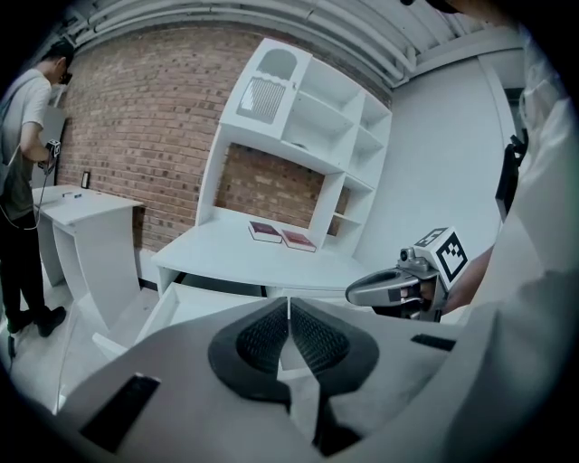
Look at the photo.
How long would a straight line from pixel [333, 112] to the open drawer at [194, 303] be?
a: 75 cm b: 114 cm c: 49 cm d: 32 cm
b
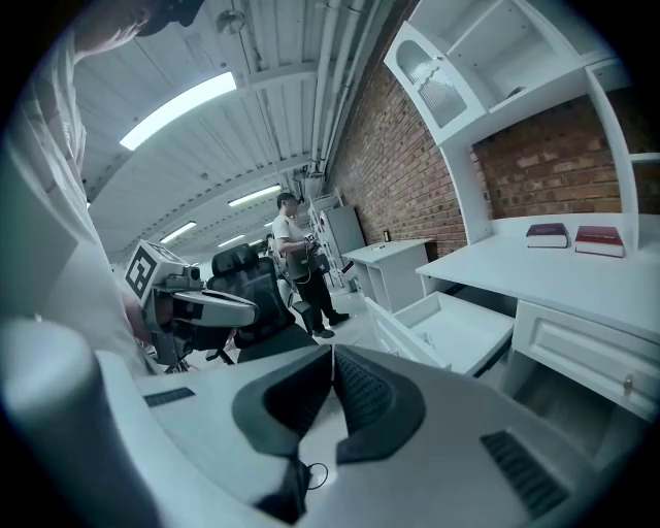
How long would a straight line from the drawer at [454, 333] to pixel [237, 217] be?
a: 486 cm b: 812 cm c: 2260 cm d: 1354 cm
a
